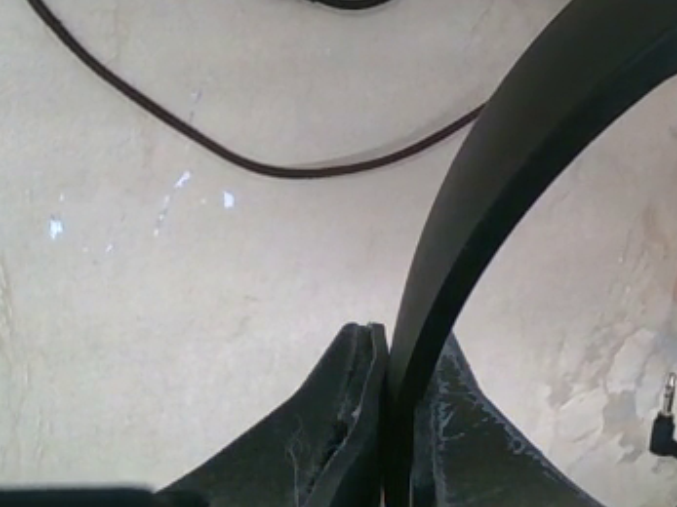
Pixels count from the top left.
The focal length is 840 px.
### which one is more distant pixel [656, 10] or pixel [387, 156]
pixel [387, 156]

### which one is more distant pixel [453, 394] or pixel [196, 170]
pixel [196, 170]

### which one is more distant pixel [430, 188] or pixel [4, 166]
pixel [430, 188]

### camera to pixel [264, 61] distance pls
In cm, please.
37.5 centimetres

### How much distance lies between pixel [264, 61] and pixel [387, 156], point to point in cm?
7.2 centimetres

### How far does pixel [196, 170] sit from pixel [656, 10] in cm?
31.1 centimetres

